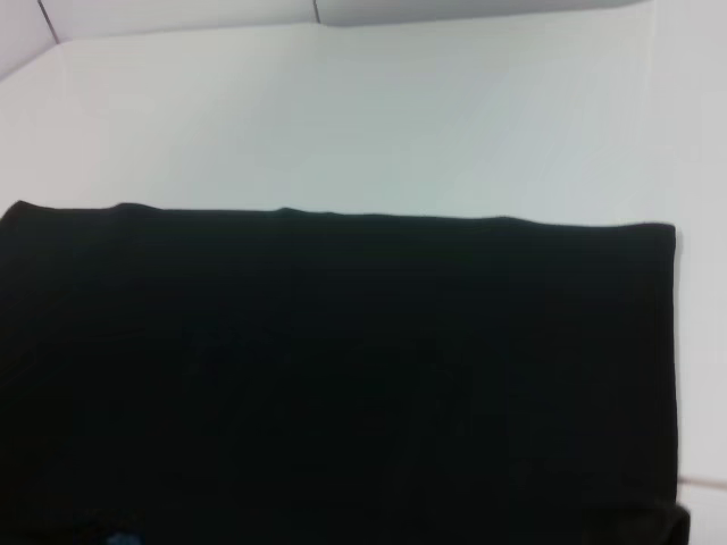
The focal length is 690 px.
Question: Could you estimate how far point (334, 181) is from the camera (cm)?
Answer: approx. 55.3 cm

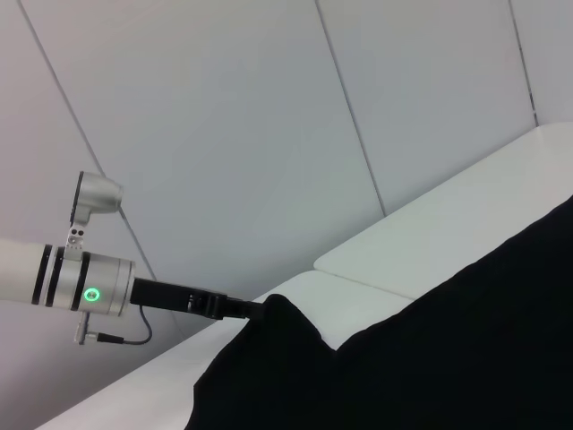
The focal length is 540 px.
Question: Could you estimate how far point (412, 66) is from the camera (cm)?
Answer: approx. 92.2 cm

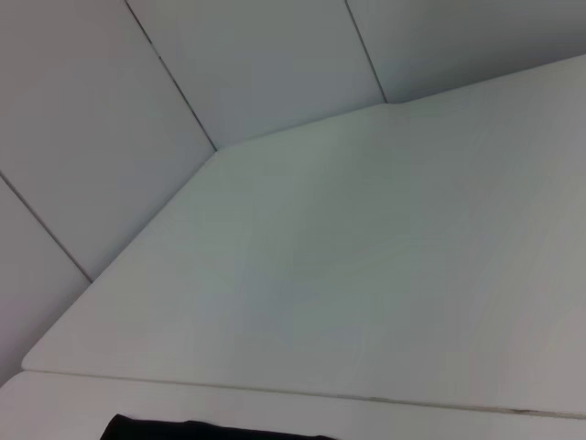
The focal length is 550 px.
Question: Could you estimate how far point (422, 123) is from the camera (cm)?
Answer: approx. 82.0 cm

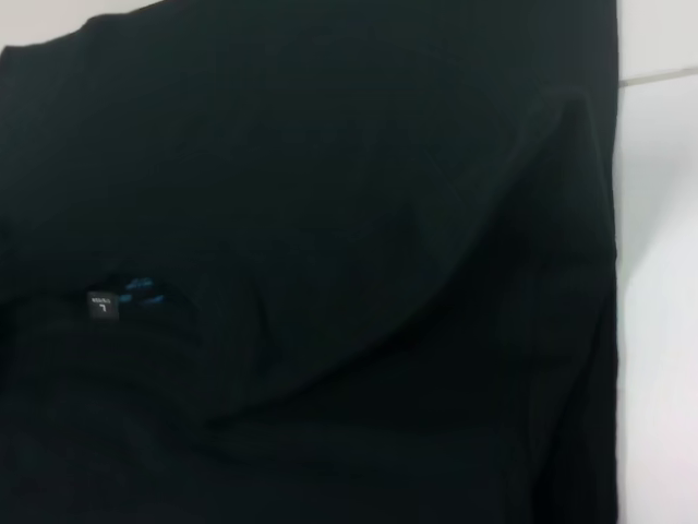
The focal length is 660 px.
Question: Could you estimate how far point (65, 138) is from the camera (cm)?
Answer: approx. 49.4 cm

